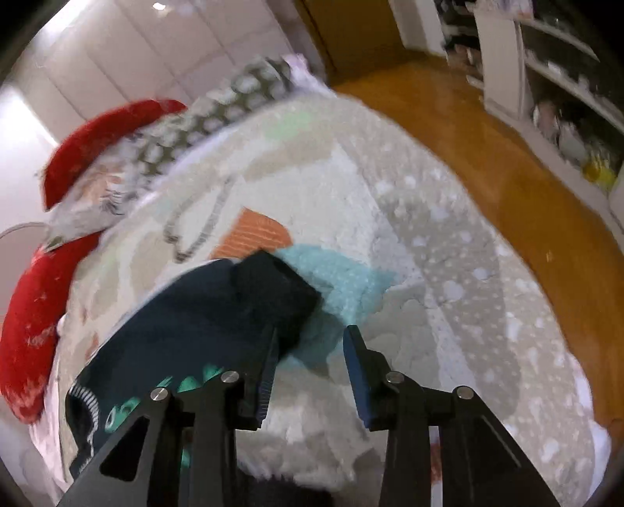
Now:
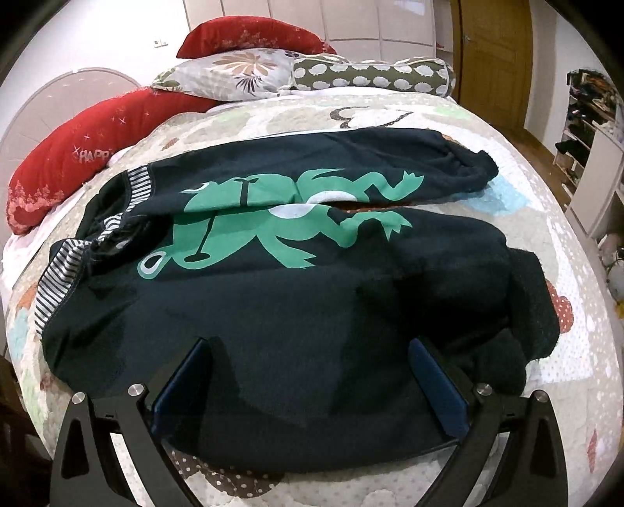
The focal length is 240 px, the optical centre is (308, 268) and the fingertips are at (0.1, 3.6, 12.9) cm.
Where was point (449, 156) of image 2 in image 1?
[247, 311]
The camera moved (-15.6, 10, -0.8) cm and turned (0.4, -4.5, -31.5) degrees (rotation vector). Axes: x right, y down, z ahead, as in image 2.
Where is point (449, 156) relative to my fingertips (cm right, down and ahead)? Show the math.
Match in image 1: (247, 311)
Lens distortion: too large to triangulate
Estimated depth ≈ 16.1 cm
Right of the camera ≈ 11.9 cm
Down from the camera ≈ -9.5 cm
From the fingertips = (right, down, depth) - fingertips = (11.9, -9.5, 16.1) - (0.1, 3.6, 12.9) = (11.8, -13.1, 3.2) cm
Would closing now pinch that exact spot? no
